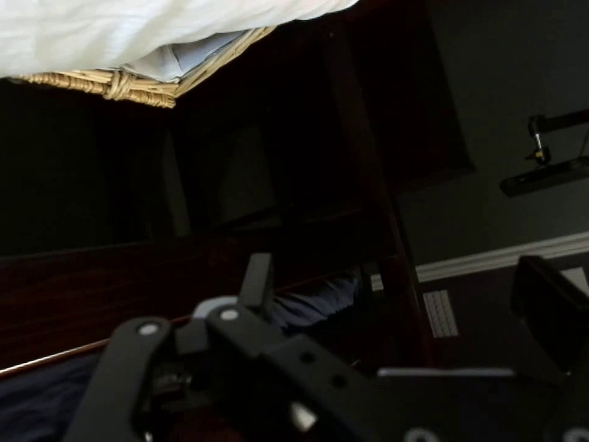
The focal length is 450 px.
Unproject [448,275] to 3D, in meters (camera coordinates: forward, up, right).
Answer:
(2.297, -0.280, 0.794)

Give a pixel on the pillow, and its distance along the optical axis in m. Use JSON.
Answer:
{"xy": [63, 37], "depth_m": 0.358}

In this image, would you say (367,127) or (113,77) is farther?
(367,127)

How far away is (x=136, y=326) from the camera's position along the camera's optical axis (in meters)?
0.108

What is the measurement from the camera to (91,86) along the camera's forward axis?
55.6 cm

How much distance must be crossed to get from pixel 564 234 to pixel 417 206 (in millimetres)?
688

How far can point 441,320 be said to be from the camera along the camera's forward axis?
232.8cm

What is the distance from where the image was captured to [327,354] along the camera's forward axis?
0.304ft

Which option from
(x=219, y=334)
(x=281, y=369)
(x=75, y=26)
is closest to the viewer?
(x=281, y=369)

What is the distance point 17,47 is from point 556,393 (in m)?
0.401

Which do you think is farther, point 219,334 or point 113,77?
point 113,77

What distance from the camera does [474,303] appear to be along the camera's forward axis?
2232mm

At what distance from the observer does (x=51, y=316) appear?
0.420 metres

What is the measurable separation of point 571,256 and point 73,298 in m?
2.119

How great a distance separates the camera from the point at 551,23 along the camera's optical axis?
1.993 meters

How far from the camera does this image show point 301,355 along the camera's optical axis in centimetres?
9.2

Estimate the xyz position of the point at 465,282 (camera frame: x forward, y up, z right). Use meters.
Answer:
(2.250, -0.312, 0.862)

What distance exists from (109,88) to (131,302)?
10.87 inches
